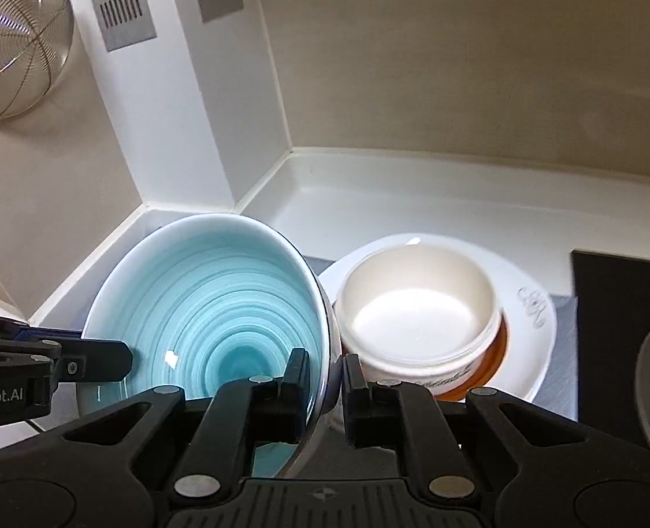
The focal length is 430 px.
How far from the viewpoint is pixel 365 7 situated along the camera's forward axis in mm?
413

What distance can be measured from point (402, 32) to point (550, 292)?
0.314 metres

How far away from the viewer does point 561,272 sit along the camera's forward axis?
1.314 ft

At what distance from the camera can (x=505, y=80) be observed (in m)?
0.412

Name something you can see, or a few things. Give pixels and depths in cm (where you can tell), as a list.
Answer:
- brown saucer (497, 353)
- white plate (538, 324): 31.8 cm
- cream bowl (416, 312): 37.0 cm
- bench (445, 203): 51.6 cm

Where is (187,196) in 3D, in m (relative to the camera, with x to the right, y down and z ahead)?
(-0.163, -0.080, 0.494)

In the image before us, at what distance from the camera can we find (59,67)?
0.339 metres

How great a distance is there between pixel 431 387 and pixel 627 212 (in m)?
0.352

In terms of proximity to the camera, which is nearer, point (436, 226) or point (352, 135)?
point (436, 226)

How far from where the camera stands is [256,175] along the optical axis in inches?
20.06

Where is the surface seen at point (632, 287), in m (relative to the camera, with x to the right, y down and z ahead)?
(0.311, 0.024, 0.358)

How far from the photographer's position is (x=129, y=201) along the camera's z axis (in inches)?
19.93

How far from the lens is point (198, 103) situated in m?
0.402

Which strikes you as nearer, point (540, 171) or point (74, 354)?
point (74, 354)

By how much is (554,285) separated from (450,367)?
0.644 ft

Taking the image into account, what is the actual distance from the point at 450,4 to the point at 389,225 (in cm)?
26.1

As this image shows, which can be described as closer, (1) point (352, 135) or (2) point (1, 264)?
(2) point (1, 264)

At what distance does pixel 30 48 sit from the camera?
0.911 feet
